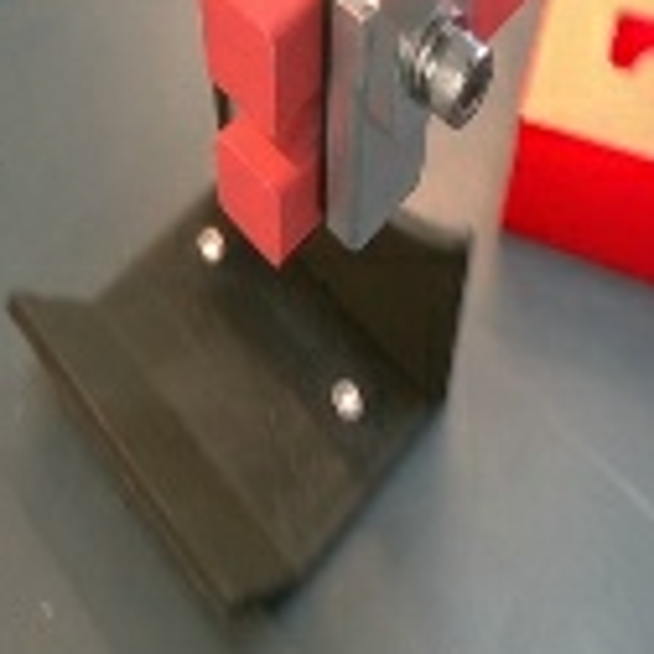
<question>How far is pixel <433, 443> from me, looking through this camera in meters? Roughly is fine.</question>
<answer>0.30 m</answer>
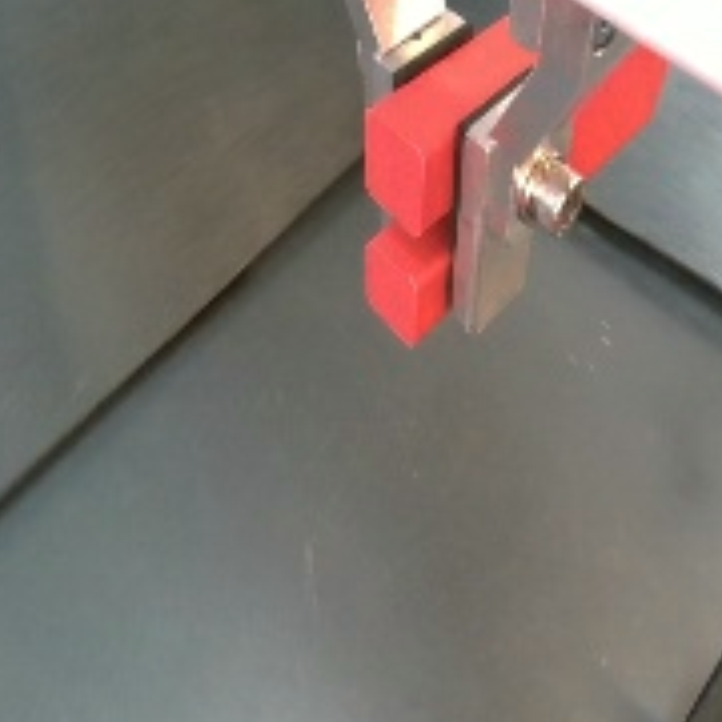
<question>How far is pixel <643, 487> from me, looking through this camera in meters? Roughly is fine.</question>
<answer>0.22 m</answer>
